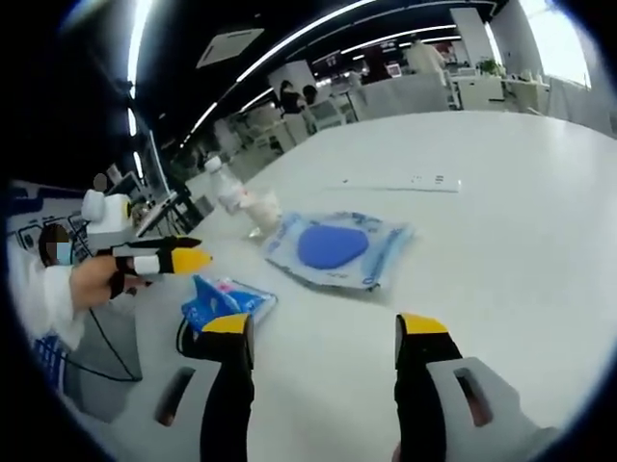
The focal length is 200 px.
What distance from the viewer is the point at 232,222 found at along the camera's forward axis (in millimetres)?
518

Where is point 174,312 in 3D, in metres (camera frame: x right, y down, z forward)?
(-0.294, 0.178, 0.306)

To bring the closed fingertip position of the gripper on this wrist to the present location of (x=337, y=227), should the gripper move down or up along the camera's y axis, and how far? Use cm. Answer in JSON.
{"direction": "up", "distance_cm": 5.1}

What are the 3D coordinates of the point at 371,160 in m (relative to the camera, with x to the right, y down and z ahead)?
(0.128, -0.160, 0.475)

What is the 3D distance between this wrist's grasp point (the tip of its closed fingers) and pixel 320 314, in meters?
0.093

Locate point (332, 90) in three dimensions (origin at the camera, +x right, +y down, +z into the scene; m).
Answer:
(0.216, -2.389, 3.057)

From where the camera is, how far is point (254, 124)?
457.7cm

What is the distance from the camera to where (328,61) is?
104.42 inches

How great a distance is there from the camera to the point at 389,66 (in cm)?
224.7

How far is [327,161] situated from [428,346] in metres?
0.582

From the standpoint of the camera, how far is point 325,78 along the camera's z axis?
293.7 cm

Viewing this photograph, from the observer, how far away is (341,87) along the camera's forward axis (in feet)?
9.721

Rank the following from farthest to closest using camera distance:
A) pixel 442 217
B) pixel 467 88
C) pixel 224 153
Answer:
pixel 224 153 → pixel 467 88 → pixel 442 217

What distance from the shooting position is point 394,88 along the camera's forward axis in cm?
84.8

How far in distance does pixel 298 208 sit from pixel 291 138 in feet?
13.345

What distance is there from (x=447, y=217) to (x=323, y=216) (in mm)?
197

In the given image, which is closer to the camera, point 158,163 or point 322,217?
point 322,217

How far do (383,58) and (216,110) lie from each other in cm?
408.0

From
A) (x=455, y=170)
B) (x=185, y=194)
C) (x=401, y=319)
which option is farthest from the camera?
(x=185, y=194)

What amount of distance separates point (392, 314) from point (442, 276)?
0.067 meters

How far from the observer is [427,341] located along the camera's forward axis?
0.073 meters

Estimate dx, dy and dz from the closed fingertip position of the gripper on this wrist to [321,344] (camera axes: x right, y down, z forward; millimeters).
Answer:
(-10, 64, 51)

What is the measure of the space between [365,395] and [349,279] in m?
0.124

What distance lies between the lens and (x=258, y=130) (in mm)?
4666

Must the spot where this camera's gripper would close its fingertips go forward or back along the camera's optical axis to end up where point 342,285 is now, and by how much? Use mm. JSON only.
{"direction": "forward", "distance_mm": 81}

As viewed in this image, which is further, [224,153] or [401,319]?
[224,153]

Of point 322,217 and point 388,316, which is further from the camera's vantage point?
point 322,217
